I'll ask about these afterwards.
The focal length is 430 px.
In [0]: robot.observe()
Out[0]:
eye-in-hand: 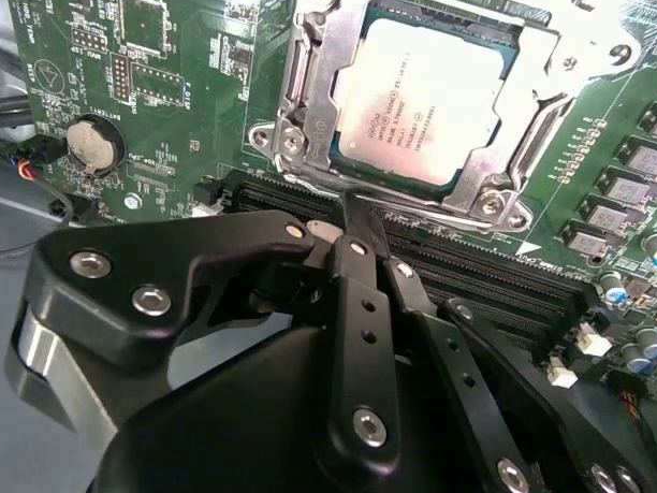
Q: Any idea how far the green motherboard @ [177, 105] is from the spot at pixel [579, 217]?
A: 0.147 meters.
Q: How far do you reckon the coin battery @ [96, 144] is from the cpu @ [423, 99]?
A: 0.125 meters.
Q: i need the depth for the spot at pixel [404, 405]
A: 0.083 meters.
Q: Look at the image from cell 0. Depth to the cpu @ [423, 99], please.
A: 0.126 meters.
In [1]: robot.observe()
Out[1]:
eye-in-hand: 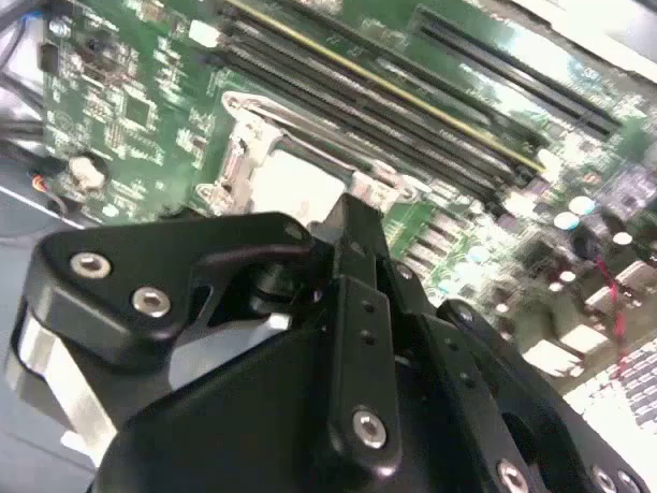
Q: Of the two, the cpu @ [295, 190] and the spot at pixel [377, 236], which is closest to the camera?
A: The spot at pixel [377, 236].
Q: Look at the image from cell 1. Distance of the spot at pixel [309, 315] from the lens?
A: 0.108 meters.
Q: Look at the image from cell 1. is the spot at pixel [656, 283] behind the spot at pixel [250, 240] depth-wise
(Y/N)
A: Y.
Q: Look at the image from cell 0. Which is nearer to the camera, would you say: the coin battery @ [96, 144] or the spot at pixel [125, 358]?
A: The spot at pixel [125, 358].
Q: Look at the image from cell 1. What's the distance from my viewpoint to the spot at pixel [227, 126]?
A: 0.192 meters.
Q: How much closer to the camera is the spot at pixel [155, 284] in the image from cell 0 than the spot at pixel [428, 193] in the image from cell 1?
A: 0.118 meters.
